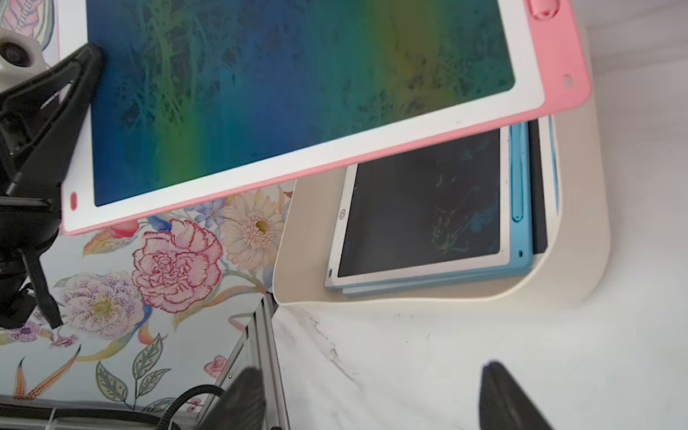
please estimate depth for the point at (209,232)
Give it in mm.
About 606 mm
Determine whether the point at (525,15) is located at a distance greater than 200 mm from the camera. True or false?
False
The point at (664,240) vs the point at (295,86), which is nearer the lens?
The point at (295,86)
